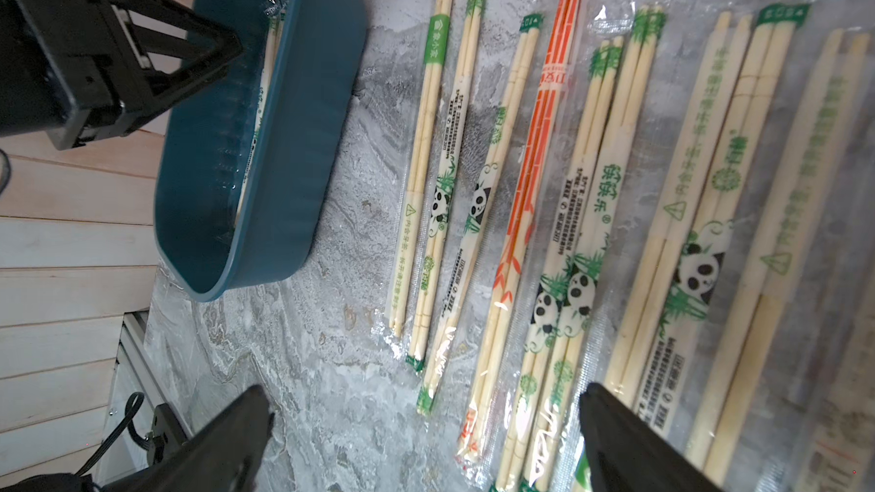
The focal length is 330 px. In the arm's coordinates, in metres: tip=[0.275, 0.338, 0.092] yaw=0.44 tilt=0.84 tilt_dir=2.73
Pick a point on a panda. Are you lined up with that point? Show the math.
Panda: at (581, 291)
Where the gripper would land, going straight down: (525, 352)
Offset right in the picture: about 0.026 m
Offset up in the picture: about 0.027 m
Picture right, in the arm's axes = (cos(yaw), sin(yaw)) = (cos(0.44), sin(0.44)) = (0.905, 0.426)
Picture up, in the arm's axes = (-sin(yaw), cos(yaw)) = (-0.426, 0.905)
Move = offset right * picture right + offset up * picture up = 0.026 * (0.905, 0.426) + 0.027 * (-0.426, 0.905) = (0.012, 0.036) m
Target = tip + move = (0.275, 0.338) + (0.012, 0.036) = (0.287, 0.374) m
Distance to move = sqrt(0.012^2 + 0.036^2) = 0.038 m
Lined up (within 0.02 m)? 0.038 >= 0.02, so no
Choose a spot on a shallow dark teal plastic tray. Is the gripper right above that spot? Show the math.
Shallow dark teal plastic tray: at (193, 177)
Where the gripper would land, going straight down: (525, 352)
Offset right in the picture: about -0.292 m
Offset up in the picture: about 0.111 m
Picture right, in the arm's axes = (cos(yaw), sin(yaw)) = (cos(0.44), sin(0.44)) = (0.905, 0.426)
Picture up, in the arm's axes = (-sin(yaw), cos(yaw)) = (-0.426, 0.905)
Move = offset right * picture right + offset up * picture up = -0.292 * (0.905, 0.426) + 0.111 * (-0.426, 0.905) = (-0.312, -0.024) m
Target = tip + move = (0.275, 0.338) + (-0.312, -0.024) = (-0.037, 0.314) m
Distance to move = sqrt((-0.312)^2 + (-0.024)^2) = 0.313 m
Lined up (within 0.02 m)? 0.313 >= 0.02, so no
